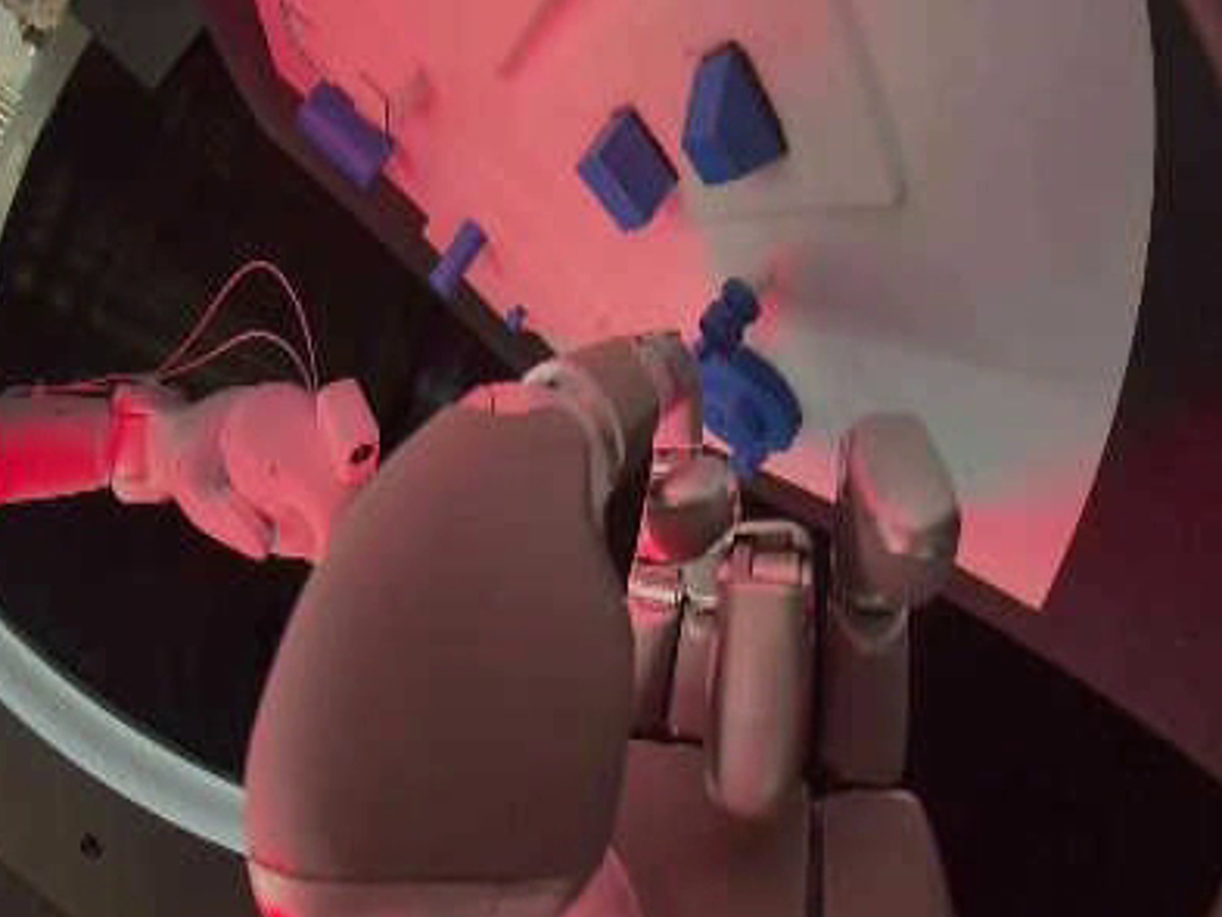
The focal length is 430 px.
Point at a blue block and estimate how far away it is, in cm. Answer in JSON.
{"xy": [623, 166], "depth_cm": 9.4}
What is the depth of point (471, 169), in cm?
18.5
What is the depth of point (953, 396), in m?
0.090
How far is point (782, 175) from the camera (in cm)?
7.9
